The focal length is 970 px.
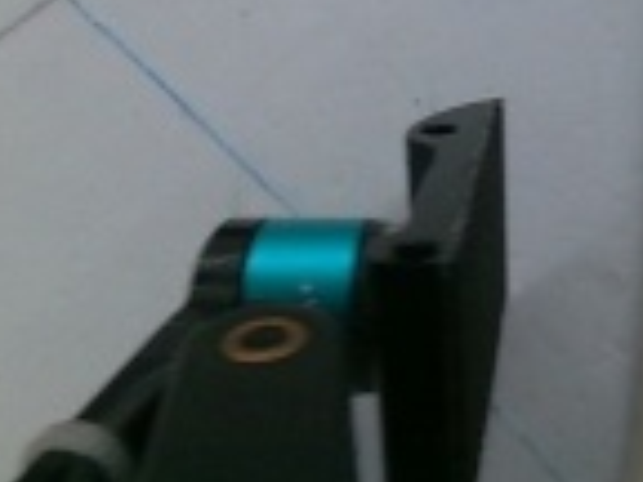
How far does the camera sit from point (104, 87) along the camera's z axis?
0.13 m

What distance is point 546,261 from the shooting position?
0.11 m

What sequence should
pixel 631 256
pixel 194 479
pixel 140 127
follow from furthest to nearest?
pixel 140 127
pixel 631 256
pixel 194 479

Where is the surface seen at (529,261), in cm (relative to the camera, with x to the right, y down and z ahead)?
(2.3, 0.2, 10.9)

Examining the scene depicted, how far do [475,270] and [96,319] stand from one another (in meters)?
0.06

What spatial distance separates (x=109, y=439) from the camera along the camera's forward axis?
0.07 m

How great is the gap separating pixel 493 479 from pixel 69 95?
0.07 meters

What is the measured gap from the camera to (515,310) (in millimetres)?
107

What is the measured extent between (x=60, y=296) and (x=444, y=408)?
6.2 centimetres

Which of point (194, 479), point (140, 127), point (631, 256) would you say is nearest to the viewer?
point (194, 479)

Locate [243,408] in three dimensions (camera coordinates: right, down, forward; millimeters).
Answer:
(-4, 10, 64)

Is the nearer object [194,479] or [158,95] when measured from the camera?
[194,479]

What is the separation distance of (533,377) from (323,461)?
0.165 ft

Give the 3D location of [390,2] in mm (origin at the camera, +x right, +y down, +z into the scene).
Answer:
(9, -32, 129)

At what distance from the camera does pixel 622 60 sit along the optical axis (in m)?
0.12

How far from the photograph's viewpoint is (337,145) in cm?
12.1

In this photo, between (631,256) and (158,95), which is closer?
(631,256)

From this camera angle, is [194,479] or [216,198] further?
[216,198]

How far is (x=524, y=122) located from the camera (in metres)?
0.12

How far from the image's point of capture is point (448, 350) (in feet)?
0.23

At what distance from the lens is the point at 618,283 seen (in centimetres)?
10.5

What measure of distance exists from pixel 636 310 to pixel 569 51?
1.40 inches
